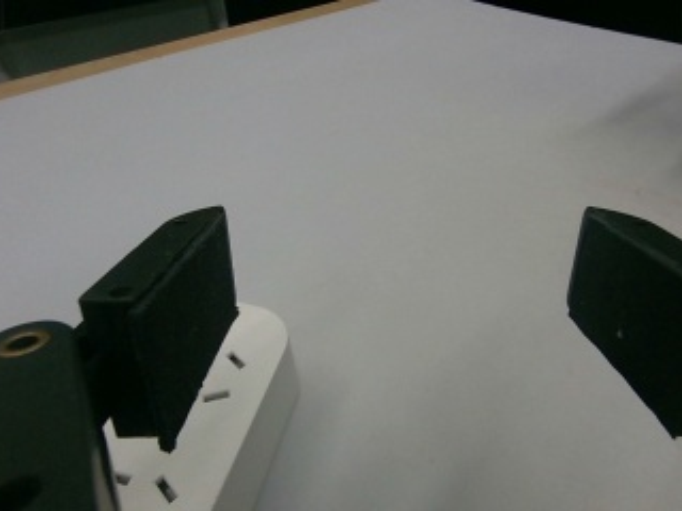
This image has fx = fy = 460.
| real distance the point at (x=416, y=277) to the point at (x=139, y=124) | 10.6 inches |
| real distance the point at (x=467, y=184) to the point at (x=131, y=92) | 12.6 inches |
| real distance the point at (x=163, y=147) to the point at (x=663, y=390) | 13.2 inches |
| camera depth of the point at (x=163, y=147) | 13.4 inches |
